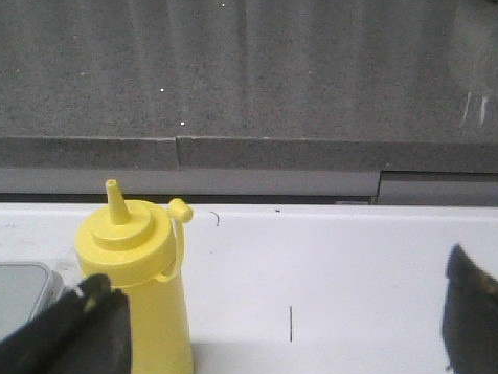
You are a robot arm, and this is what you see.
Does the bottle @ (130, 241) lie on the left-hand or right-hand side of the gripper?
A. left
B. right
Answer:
A
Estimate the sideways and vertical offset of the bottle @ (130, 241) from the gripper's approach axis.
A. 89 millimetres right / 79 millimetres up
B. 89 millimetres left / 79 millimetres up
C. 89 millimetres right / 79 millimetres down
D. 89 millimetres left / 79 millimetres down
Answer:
D
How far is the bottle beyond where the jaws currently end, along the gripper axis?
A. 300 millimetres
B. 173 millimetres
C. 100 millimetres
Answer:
B
